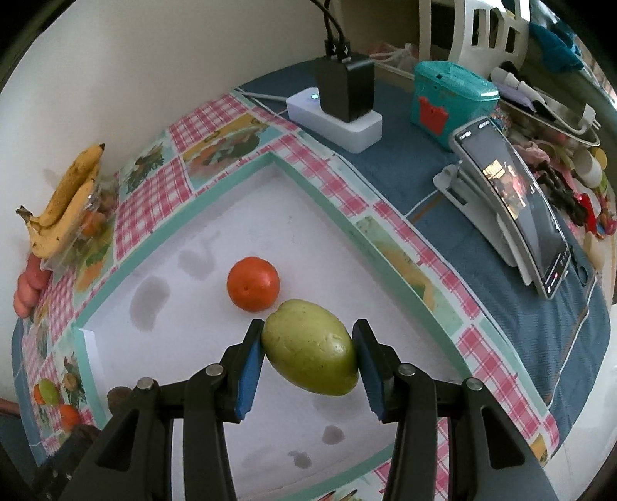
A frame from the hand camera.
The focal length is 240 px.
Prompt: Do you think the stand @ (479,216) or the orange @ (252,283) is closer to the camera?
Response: The orange

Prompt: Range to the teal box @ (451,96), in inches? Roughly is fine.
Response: Approx. 6 in

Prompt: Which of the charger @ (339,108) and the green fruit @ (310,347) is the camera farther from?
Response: The charger

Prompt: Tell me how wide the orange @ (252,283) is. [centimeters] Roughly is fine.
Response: Approx. 4 cm

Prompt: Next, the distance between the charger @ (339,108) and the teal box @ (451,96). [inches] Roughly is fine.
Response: Approx. 4 in

